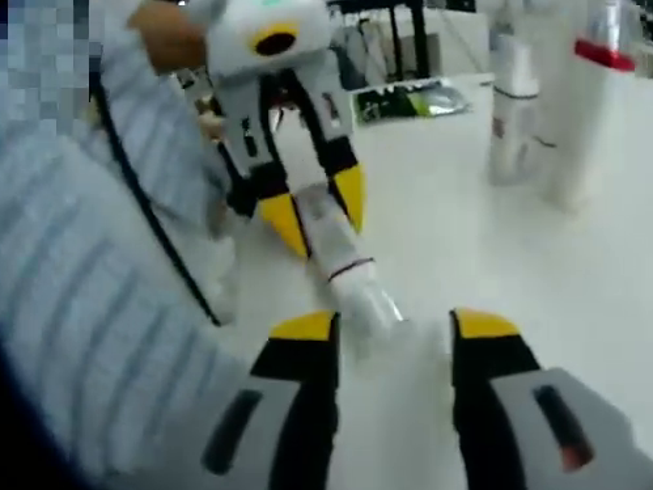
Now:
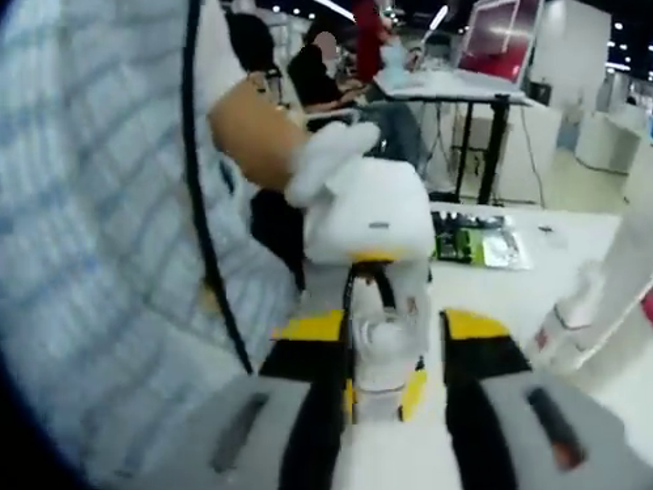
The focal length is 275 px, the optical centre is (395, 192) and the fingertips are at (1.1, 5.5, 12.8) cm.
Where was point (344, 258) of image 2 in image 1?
[247, 57]
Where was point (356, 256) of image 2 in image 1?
[256, 41]
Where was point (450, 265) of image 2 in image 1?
[395, 120]
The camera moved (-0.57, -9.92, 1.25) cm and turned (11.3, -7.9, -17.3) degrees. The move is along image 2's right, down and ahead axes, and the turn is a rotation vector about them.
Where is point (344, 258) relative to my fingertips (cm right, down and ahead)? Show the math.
In image 1: (247, 57)
Lens distortion: too large to triangulate
Depth: about 13.8 cm
Right of the camera: about -2.6 cm
Down from the camera: about 3.5 cm
Offset = (right, down, depth) - fingertips = (-2.6, 3.5, 13.8) - (1.1, 5.5, 12.8) = (-3.7, -2.0, 1.0) cm
Between the fingers? no
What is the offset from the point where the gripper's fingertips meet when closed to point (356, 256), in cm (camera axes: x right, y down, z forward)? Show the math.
In image 1: (256, 41)
Lens distortion: too large to triangulate
Depth: about 13.3 cm
Right of the camera = (x - centre x) * depth / focal length = (356 - 395) * 13.3 / 275 = -1.9 cm
Down from the camera = (y - centre y) * depth / focal length = (256 - 192) * 13.3 / 275 = 3.1 cm
Offset = (right, down, depth) - fingertips = (-1.9, 3.1, 13.3) - (1.1, 5.5, 12.8) = (-3.0, -2.4, 0.5) cm
Between the fingers? no
